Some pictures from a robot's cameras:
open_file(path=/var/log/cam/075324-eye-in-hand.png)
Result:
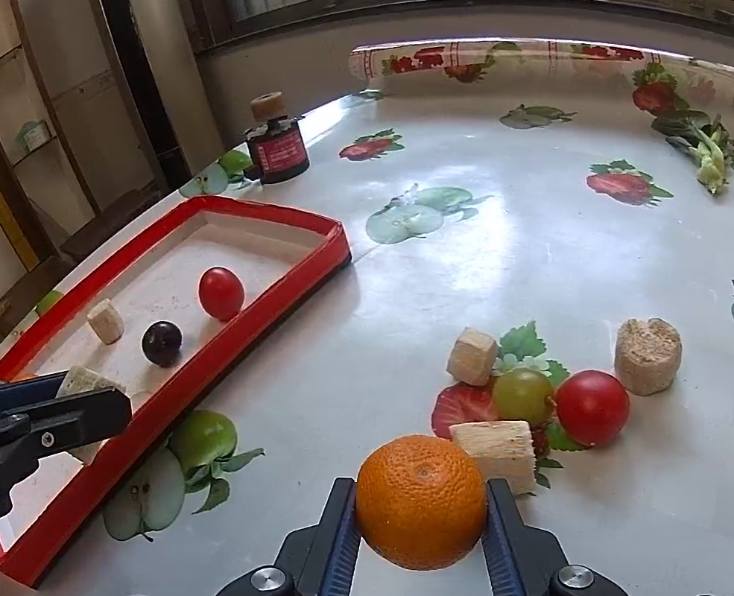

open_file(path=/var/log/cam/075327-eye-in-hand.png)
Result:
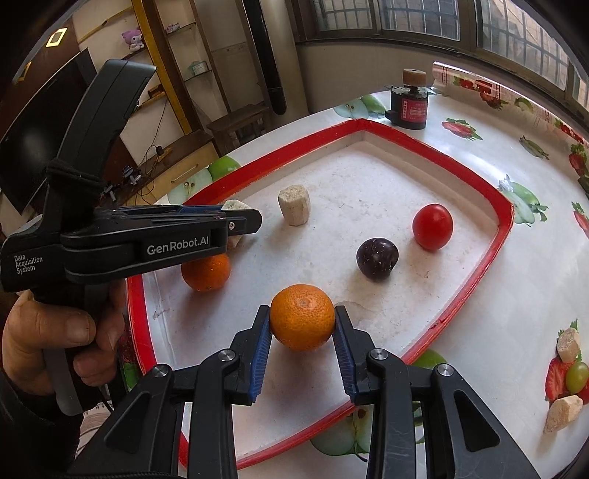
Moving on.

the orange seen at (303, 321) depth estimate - 0.10 m
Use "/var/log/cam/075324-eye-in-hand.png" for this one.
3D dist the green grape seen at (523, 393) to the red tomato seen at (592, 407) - 0.03 m
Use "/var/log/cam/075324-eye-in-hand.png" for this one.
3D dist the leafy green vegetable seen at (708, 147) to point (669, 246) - 0.18 m
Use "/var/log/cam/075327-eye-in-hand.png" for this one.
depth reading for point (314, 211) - 0.19 m
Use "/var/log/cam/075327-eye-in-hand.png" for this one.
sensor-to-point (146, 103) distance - 1.18 m
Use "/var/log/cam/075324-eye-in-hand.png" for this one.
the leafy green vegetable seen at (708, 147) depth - 0.34 m
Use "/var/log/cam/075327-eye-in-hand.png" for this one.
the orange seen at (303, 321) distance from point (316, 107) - 2.20 m
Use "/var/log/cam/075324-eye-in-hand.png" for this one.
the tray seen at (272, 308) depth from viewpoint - 0.26 m
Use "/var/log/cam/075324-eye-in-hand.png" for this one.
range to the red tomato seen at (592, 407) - 0.16 m
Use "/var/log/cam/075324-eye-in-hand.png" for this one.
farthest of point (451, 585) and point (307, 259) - Point (307, 259)
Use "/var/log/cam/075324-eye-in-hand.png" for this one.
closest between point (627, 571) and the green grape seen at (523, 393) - Point (627, 571)
